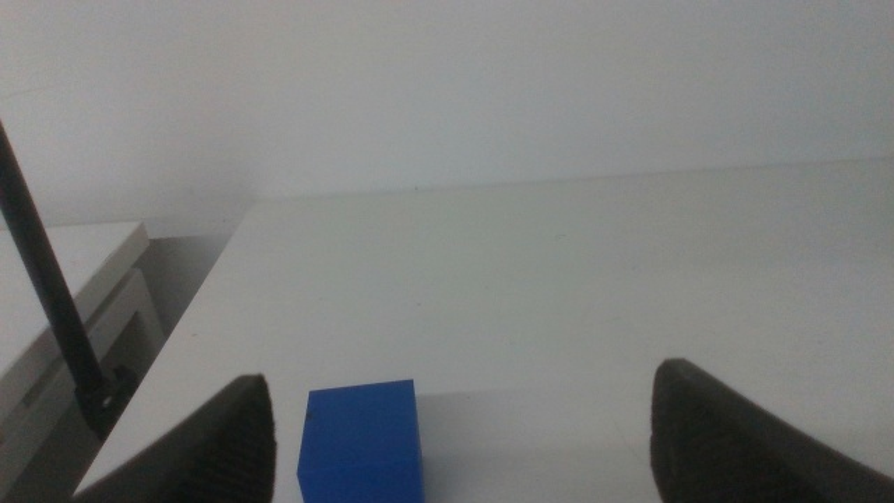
The blue cube at pixel (361, 440) within 400 mm of the fingers' ends? Return a boolean.
True
